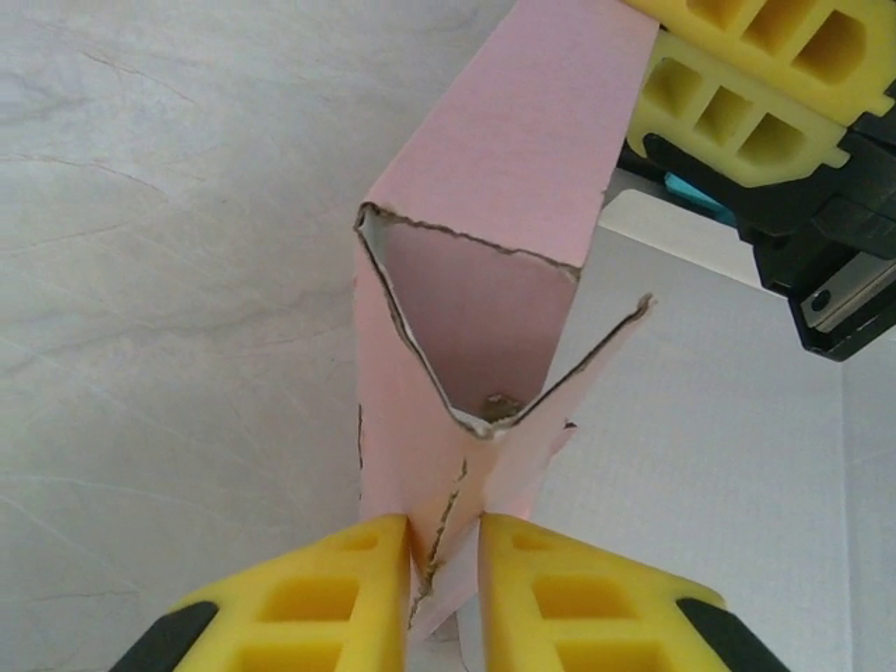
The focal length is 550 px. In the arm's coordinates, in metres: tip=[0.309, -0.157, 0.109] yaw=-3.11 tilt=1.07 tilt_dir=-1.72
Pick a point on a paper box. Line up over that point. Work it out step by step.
Paper box: at (476, 252)
Spot straight below the gripper: (444, 545)
Error right in the image ≈ -0.010 m, after correcting for the viewing angle (in raw pixels, the point is right of the landing spot)
Error up in the image ≈ 0.024 m
Image right, in the arm's axes = (cos(yaw), sin(yaw)) = (cos(-3.11), sin(-3.11)) = (-1.000, -0.032)
Image up, in the arm's axes = (-sin(yaw), cos(yaw)) = (0.032, -1.000)
Move = error right * image right + error up * image up = -0.010 * (-1.000, -0.032) + 0.024 * (0.032, -1.000) = (0.011, -0.024) m
Goal = tip + move = (0.309, -0.157) + (0.011, -0.024) = (0.320, -0.181) m
Length of the move = sqrt(0.011^2 + (-0.024)^2) = 0.026 m
Lined up already (within 0.02 m)? 0.026 >= 0.02, so no
